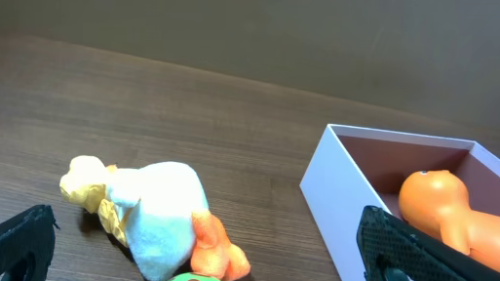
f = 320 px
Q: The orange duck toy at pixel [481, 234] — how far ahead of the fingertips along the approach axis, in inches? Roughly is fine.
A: around 5 inches
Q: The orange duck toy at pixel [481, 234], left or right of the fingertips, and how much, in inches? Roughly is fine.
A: 10 inches right
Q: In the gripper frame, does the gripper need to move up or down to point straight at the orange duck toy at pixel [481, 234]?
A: down
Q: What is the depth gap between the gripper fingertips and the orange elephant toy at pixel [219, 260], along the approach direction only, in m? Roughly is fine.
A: around 0.10 metres
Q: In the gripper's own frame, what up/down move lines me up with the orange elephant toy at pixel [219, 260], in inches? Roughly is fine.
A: 5 inches down
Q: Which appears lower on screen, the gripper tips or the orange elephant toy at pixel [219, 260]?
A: the orange elephant toy at pixel [219, 260]
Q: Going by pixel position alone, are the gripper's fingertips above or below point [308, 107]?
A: below
